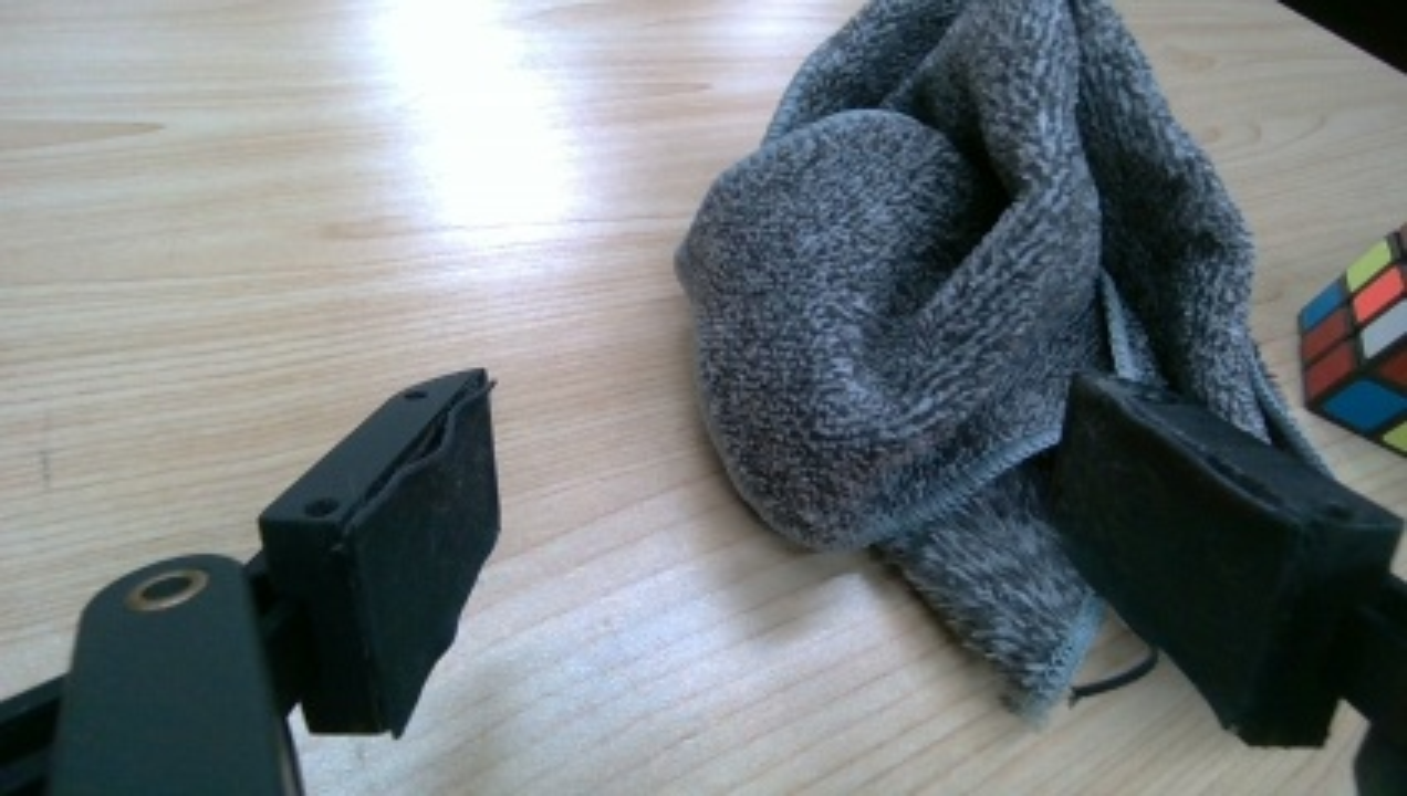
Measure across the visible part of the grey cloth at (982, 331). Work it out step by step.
Actual size: about 12.0 cm
Opposite edges: (773, 528), (1189, 138)
Size in pixels = sqrt((1189 - 773)^2 + (528 - 138)^2) = 570 px
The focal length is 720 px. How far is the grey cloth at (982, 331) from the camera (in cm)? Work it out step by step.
Distance from the camera = focal length * actual size / size in pixels = 720 * 12.0 / 570 = 15.2 cm
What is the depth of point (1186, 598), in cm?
7.5
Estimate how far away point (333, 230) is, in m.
0.187
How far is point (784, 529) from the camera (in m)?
0.145
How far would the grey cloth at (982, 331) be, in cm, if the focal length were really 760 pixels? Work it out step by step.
Distance from the camera = focal length * actual size / size in pixels = 760 * 12.0 / 570 = 16.0 cm
